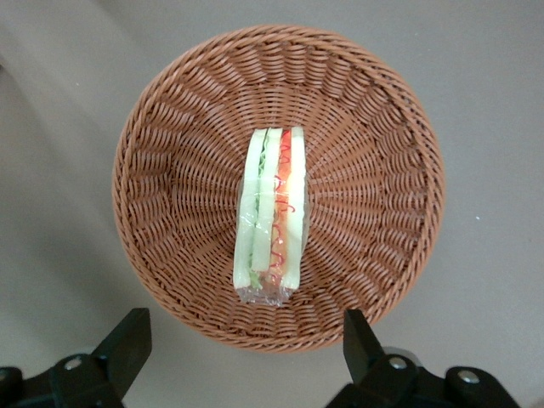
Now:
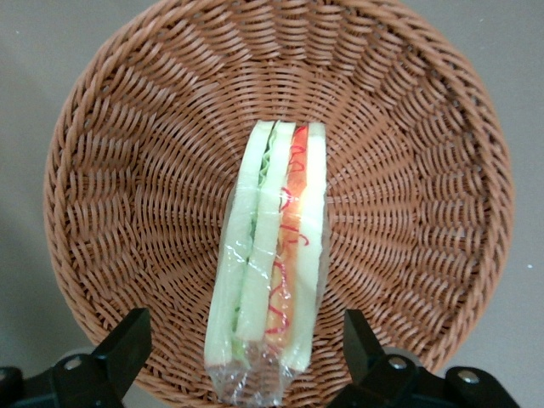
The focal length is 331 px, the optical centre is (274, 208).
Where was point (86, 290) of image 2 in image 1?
[146, 262]
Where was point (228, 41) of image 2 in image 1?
[228, 75]
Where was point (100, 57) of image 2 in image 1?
[143, 98]
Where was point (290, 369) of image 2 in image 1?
[286, 288]
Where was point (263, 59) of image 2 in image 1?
[254, 84]
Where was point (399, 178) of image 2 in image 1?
[364, 160]
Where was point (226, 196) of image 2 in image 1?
[238, 186]
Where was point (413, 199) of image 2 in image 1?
[378, 174]
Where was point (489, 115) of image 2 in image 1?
[416, 109]
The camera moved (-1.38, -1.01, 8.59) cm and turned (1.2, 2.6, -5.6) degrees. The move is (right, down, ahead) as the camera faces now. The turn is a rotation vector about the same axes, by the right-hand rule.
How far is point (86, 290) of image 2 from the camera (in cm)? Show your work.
In image 1: (146, 262)
Lens distortion: small
With the camera's turn undone = (146, 262) rotated by (-1.2, -2.6, 5.6) degrees = (123, 256)
Parallax in x = 123 - 86 = 37 px
Pixels from centre = 123 - 274 = -151 px
Depth = (focal length × move right - pixels from centre × move ahead) / parallax = (331 × (-1.38) - (-151) × 8.59) / 37 = (-456.78 - (-1297.09)) / 37 = 840.31 / 37 = 22.7 cm
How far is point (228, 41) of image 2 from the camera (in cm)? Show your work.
In image 1: (228, 75)
Lens distortion: small
With the camera's turn undone = (228, 75) rotated by (-1.2, -2.6, 5.6) degrees = (226, 78)
Parallax in y = 78 - 41 = 37 px
Pixels from centre = 78 - 208 = -130 px
Depth = (focal length × move down - pixels from centre × move ahead) / parallax = (331 × (-1.01) - (-130) × 8.59) / 37 = (-334.31 - (-1116.7)) / 37 = 782.39 / 37 = 21.1 cm
